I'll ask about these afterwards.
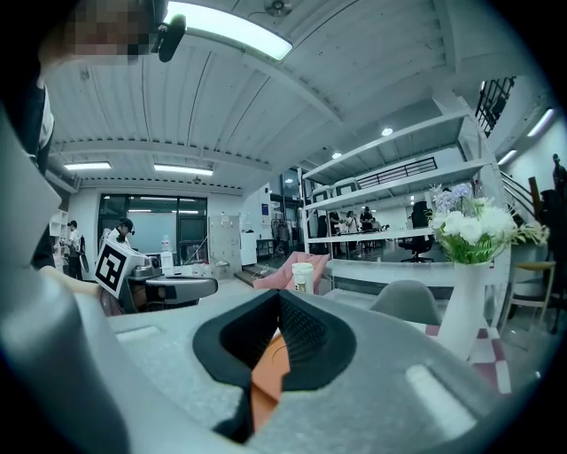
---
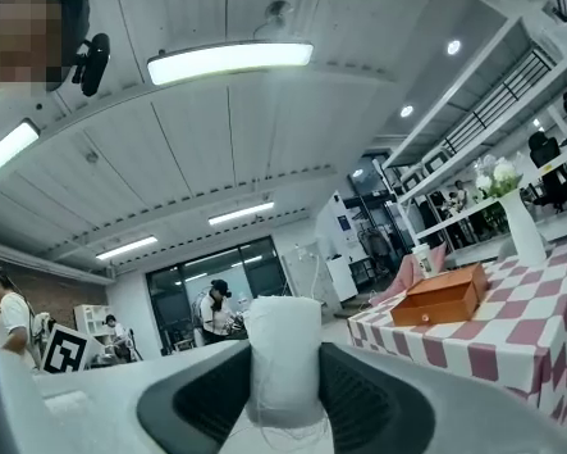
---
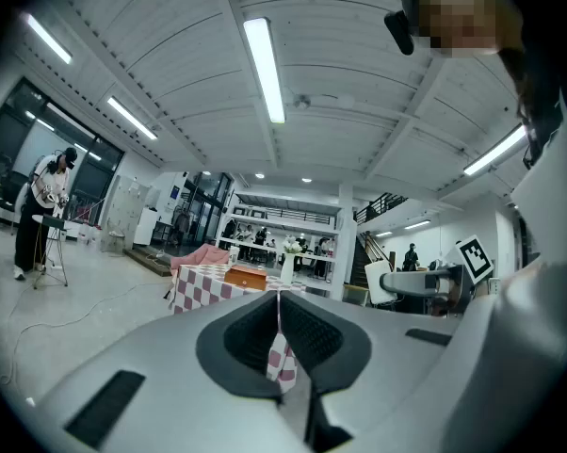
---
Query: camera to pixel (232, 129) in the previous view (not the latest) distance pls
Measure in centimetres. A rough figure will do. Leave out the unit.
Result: 221
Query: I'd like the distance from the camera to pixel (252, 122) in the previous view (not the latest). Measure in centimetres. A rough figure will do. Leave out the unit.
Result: 221
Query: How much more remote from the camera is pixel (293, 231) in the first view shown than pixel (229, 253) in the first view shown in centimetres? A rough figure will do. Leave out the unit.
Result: 224
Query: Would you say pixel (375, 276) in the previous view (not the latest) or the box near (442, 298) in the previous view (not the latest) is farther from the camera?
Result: pixel (375, 276) in the previous view (not the latest)
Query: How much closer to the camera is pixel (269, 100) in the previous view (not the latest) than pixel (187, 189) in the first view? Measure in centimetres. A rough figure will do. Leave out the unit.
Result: 167
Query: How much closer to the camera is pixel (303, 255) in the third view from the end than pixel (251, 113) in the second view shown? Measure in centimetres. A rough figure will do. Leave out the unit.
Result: 44
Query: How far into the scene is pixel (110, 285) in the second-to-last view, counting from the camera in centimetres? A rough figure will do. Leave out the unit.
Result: 405
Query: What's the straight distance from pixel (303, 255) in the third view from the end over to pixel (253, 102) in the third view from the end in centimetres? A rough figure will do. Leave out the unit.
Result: 220
